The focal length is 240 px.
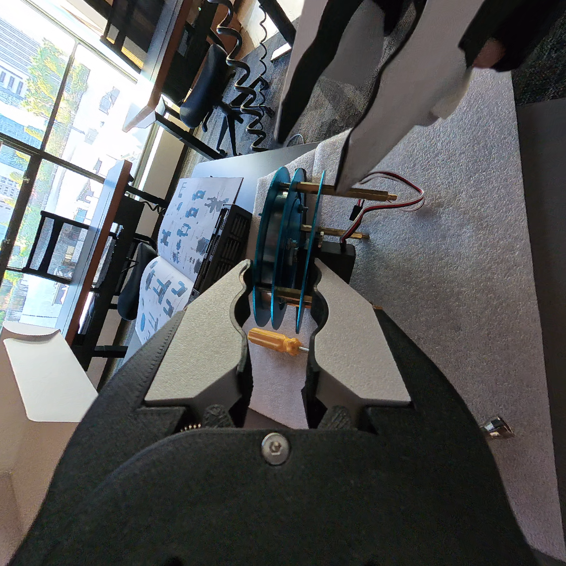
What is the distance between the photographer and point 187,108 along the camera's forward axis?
168.2 centimetres

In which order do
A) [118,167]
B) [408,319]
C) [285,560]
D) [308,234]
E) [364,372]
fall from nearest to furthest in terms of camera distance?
[285,560]
[364,372]
[408,319]
[308,234]
[118,167]

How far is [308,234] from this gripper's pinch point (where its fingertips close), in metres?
0.129

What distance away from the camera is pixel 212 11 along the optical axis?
1.114 meters

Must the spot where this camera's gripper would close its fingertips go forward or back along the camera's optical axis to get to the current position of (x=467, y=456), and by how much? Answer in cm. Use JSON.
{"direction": "back", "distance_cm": 10.1}

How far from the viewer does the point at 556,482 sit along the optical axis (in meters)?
0.116

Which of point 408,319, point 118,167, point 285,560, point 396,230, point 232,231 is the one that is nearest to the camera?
point 285,560

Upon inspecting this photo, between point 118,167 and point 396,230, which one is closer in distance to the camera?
point 396,230

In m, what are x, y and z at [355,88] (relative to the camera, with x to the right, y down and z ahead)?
(0.379, -1.021, 1.248)

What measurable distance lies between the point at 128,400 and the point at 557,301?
0.668 ft

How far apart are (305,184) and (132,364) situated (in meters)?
0.134

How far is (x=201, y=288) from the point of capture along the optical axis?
1.101 ft

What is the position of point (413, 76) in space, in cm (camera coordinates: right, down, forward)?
(4.9, -7.8, 9.0)

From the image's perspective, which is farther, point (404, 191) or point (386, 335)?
point (404, 191)

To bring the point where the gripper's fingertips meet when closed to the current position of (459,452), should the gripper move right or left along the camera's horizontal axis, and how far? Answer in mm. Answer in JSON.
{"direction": "right", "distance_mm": 40}

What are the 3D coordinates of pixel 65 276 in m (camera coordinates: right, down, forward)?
(-1.527, -0.045, 1.670)

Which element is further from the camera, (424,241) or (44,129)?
(44,129)

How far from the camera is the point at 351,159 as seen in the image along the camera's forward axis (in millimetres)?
113

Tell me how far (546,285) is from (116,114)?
148.75 inches

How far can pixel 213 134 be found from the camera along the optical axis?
98.52 inches

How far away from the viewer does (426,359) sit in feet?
0.242

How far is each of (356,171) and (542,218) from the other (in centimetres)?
12.2

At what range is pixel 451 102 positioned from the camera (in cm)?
11.4

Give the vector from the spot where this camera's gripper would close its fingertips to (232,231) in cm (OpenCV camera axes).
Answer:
(-7.2, -5.9, 18.9)

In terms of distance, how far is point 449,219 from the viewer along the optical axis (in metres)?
0.174

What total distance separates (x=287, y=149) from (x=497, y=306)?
311mm

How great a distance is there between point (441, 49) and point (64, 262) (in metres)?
2.227
